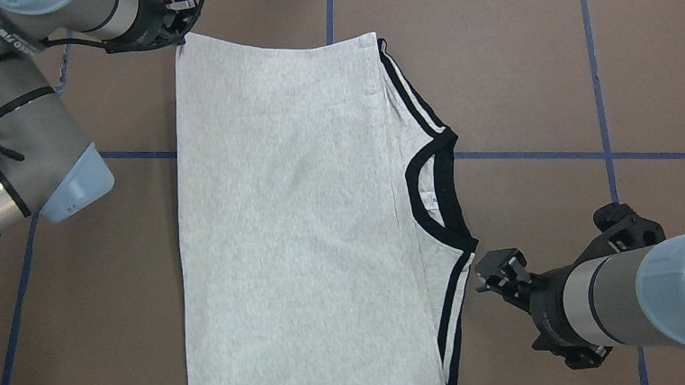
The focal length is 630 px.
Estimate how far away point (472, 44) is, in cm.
97.4
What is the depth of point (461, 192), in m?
0.88
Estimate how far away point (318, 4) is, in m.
0.99
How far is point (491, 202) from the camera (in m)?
0.88
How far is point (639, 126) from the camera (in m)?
0.93
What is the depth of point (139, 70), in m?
0.94
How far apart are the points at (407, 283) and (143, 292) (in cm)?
34.6
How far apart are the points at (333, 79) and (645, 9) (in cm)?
50.9
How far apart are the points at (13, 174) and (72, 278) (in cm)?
30.1
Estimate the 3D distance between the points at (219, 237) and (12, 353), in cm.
29.4
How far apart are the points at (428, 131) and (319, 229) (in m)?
0.21
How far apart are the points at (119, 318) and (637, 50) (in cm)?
85.7
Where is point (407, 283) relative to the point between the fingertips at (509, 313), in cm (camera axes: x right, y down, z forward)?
-10.7, -2.5, 10.3
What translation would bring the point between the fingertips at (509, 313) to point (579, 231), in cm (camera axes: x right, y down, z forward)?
13.1, -9.3, 14.0
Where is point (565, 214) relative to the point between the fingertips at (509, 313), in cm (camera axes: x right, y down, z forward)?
11.7, -11.7, 15.0
